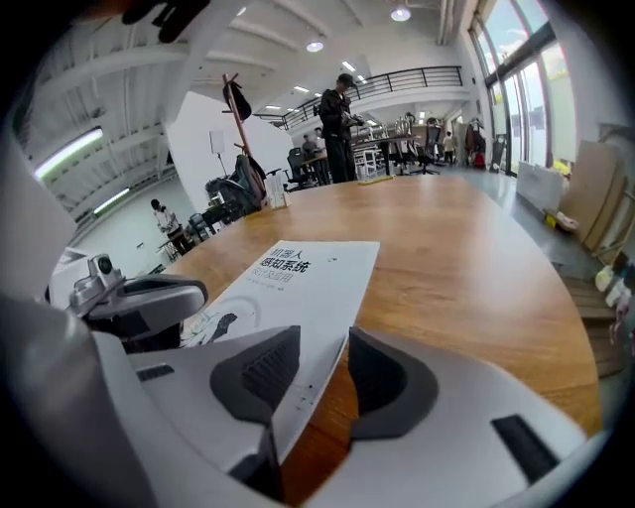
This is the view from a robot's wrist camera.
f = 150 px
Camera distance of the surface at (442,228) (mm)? Roughly 201 mm from the viewpoint.
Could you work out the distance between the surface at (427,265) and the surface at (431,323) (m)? That's roughly 0.076 m.
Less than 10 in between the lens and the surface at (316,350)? yes
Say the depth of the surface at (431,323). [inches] 3.9 in.
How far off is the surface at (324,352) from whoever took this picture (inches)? It's about 4.2 in away.
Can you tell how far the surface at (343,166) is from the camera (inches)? About 66.0 in from the camera.
